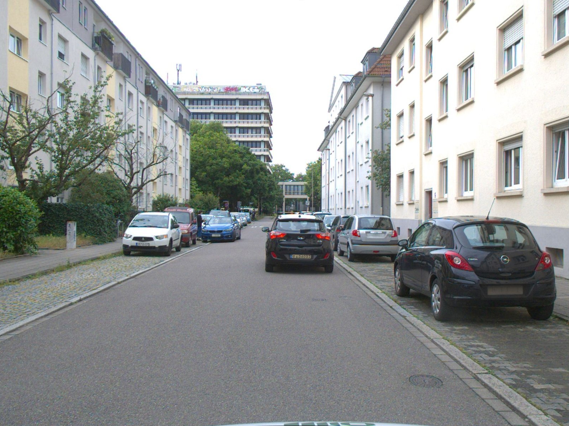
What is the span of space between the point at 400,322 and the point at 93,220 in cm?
1980

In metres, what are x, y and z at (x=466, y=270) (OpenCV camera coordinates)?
(2.52, 0.76, 7.90)

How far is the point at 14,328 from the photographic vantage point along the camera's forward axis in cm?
808

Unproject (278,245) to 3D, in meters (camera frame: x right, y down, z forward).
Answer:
(-0.13, 0.77, 14.15)

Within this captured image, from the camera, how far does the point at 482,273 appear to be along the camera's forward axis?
7900 mm

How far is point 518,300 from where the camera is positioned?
7601 mm

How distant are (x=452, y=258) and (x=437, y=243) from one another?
462mm

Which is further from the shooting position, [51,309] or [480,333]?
[51,309]

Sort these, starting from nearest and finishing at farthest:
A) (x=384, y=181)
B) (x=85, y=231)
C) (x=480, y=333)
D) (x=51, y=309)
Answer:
1. (x=480, y=333)
2. (x=51, y=309)
3. (x=85, y=231)
4. (x=384, y=181)

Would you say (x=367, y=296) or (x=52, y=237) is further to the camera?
(x=52, y=237)

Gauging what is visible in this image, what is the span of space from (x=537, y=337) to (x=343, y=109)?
44.4 meters

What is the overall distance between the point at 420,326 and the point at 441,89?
54.6 ft

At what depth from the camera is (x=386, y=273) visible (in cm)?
1505

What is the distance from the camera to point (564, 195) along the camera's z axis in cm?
1238

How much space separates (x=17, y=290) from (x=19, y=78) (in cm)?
2034

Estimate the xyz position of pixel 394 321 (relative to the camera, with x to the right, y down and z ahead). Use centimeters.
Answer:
(158, 150, 824)

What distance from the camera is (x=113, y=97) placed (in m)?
45.5

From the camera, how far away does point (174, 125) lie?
7219 centimetres

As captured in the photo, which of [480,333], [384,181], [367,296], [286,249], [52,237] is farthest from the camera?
[384,181]

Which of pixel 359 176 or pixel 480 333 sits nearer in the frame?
pixel 480 333

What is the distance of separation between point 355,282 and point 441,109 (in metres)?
12.0

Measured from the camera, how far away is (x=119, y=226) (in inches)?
1243

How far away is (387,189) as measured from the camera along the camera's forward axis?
3687 centimetres
